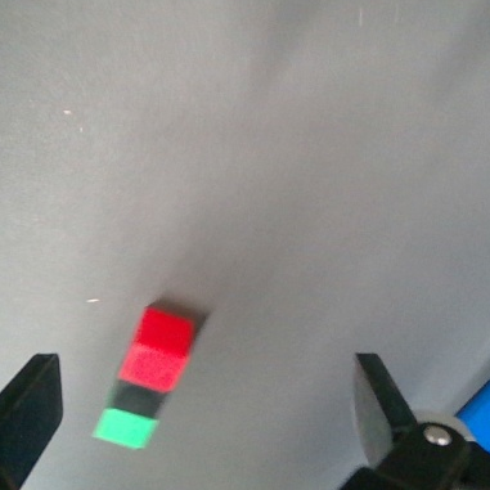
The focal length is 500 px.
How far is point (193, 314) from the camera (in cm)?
34.2
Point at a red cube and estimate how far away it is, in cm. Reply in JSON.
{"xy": [156, 358], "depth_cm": 30.1}
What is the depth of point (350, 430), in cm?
39.4
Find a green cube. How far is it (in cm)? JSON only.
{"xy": [125, 428], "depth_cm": 33.1}
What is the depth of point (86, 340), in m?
0.355
